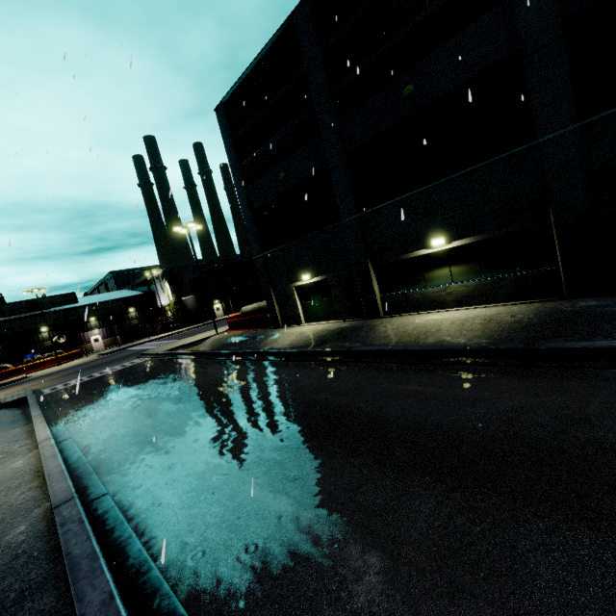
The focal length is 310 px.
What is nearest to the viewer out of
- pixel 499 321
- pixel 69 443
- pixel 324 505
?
pixel 324 505

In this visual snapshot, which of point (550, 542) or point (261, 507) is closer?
point (550, 542)

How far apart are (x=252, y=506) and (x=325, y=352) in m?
6.83

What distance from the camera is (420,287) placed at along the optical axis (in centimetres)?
1377

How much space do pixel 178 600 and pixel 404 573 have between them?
2.22m

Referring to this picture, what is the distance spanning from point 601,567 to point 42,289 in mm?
51142

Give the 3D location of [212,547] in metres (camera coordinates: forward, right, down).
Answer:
(3.68, -1.14, 2.86)

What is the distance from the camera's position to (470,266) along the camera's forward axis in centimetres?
1213

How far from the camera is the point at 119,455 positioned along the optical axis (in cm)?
701

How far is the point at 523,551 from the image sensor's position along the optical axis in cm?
274

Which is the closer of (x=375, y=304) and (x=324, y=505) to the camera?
(x=324, y=505)

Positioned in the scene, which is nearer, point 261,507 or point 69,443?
point 261,507

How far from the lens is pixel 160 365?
19031mm

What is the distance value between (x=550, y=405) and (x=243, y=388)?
7.70 meters

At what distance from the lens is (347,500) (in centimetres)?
387

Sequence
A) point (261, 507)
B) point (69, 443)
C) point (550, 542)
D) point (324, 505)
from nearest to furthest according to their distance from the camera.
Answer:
point (550, 542), point (324, 505), point (261, 507), point (69, 443)

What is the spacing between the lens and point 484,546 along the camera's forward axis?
2.87m

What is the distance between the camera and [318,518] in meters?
3.71

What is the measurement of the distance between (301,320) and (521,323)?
1244 centimetres

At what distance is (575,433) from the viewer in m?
4.03

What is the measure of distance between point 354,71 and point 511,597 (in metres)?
16.6

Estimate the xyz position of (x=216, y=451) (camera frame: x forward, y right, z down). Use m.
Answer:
(6.03, -1.80, 2.82)

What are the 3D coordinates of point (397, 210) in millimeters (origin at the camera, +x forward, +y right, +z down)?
(13500, 3945, -4282)
